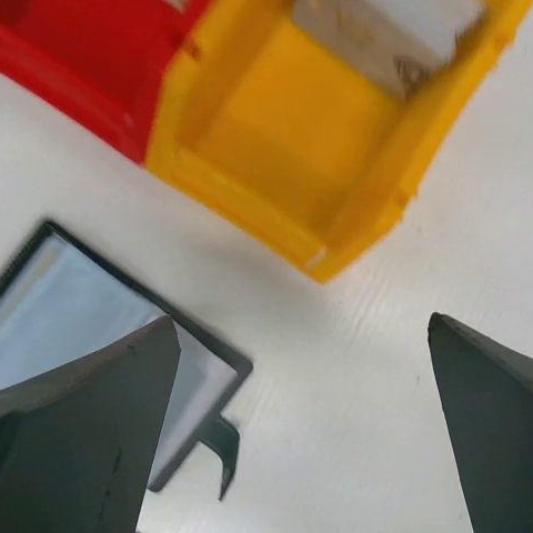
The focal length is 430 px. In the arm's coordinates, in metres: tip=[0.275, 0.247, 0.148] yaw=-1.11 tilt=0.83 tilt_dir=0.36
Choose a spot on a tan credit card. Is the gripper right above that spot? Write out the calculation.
Tan credit card: at (352, 28)
Spot straight below the gripper: (283, 288)
Gap right in the image ≈ 0.037 m
Gap up in the image ≈ 0.147 m
Image right, in the arm's axes = (cos(yaw), sin(yaw)) = (cos(-1.11), sin(-1.11)) = (0.445, -0.896)
Image up, in the arm's axes = (-sin(yaw), cos(yaw)) = (0.896, 0.445)
Move = gap right · image right + gap up · image up = 0.037 · (0.445, -0.896) + 0.147 · (0.896, 0.445) = (0.148, 0.032) m
Target = tip + move = (0.275, 0.247) + (0.148, 0.032) = (0.423, 0.279) m
Distance to move = √(0.148² + 0.032²) = 0.151 m
Lined up (within 0.02 m)? 0.151 ≥ 0.02, so no
